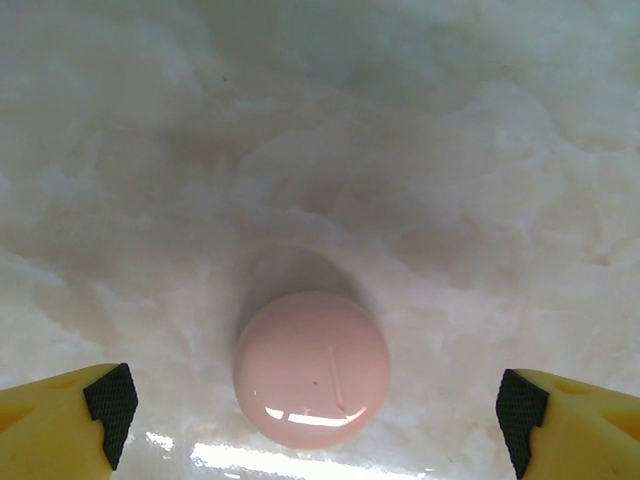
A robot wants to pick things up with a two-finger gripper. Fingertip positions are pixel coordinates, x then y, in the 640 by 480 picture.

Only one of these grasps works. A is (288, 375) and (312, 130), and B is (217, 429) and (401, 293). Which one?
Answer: B

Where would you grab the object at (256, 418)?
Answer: [[203, 393], [408, 325]]

